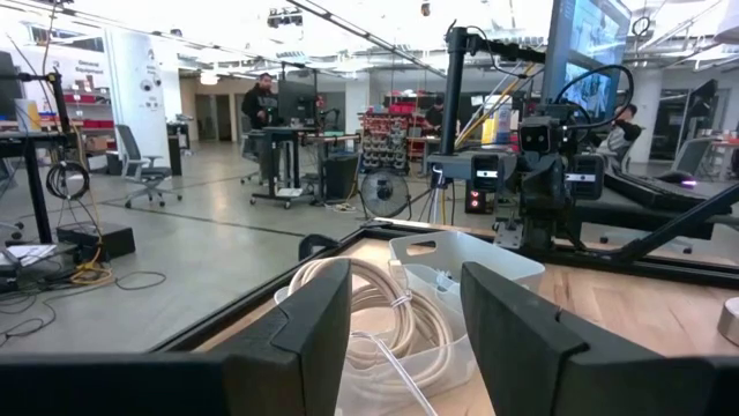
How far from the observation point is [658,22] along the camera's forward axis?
13.563 ft

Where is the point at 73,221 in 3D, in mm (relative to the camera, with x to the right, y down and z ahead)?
(-2664, 91, 3289)

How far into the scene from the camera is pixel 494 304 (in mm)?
82

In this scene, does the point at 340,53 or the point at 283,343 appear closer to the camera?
the point at 283,343

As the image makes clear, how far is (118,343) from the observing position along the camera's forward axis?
186.2 cm

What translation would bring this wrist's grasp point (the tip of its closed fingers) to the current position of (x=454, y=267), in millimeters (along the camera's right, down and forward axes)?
(117, 69, 473)

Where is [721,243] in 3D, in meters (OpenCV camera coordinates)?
(0.688, 0.064, 0.731)

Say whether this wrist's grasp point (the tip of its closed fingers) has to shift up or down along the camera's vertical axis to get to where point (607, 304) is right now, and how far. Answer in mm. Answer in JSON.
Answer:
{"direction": "down", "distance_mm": 94}

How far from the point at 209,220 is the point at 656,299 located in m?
3.909

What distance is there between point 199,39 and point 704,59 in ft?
19.411

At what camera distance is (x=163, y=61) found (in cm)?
502.8

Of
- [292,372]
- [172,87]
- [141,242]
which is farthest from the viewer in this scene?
[172,87]

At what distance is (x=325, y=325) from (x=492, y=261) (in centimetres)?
50.5

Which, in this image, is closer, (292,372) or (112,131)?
(292,372)

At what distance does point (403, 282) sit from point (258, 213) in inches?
148.73

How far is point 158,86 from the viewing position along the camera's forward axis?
461.4cm

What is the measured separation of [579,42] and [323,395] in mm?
1247

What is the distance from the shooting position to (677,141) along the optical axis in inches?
159.56

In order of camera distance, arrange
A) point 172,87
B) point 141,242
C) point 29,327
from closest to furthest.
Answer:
point 29,327, point 141,242, point 172,87

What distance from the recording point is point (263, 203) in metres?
4.331

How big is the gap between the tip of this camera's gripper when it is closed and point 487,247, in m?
0.475

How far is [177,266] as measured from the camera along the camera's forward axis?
273.9cm

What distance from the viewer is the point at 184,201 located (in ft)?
14.624

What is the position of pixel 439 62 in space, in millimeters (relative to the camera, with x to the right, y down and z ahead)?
(884, -1971, 4967)

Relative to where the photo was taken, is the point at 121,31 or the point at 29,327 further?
the point at 121,31

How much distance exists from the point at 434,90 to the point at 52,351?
15.267ft

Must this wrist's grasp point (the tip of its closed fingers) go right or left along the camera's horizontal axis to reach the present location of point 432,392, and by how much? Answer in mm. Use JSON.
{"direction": "right", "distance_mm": 42}
